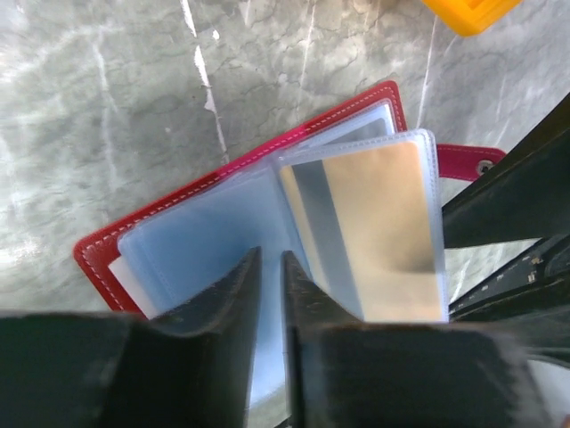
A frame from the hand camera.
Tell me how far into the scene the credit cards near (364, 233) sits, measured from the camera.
14.2 cm
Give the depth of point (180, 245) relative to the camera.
13.6 cm
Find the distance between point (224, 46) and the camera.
13.0 cm
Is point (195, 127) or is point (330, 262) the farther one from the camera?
point (330, 262)
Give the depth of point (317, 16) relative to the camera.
14.7 cm
